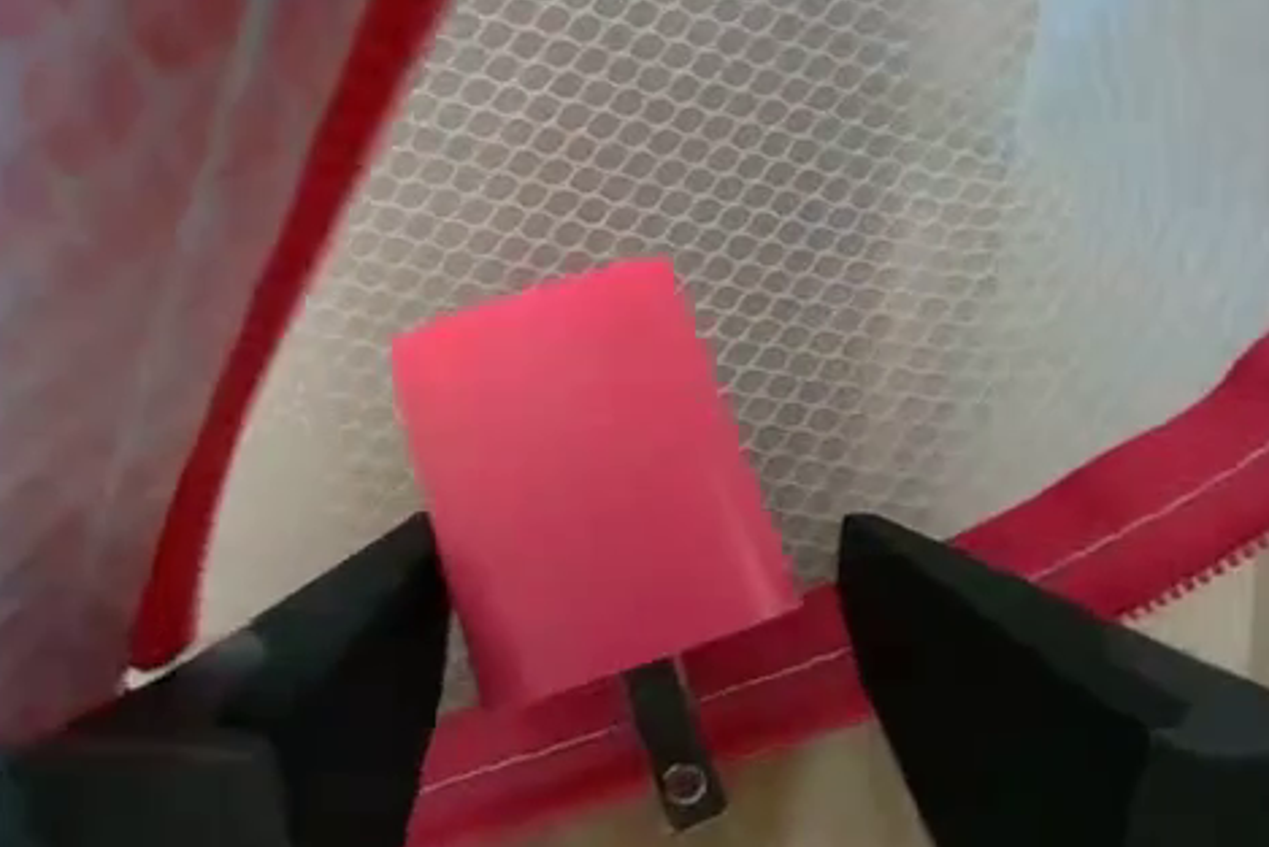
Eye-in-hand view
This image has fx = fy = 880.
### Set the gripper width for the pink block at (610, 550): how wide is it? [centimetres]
around 3.2 cm

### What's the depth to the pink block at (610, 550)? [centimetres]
around 8.7 cm

